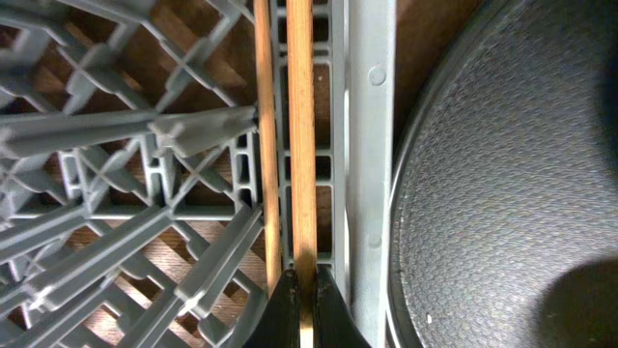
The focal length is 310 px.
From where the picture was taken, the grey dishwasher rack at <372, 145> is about 72 mm away.
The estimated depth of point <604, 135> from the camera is 159 mm.
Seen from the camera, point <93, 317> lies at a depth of 204 mm.
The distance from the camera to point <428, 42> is 157 mm.
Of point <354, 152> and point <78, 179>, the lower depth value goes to point <354, 152>.
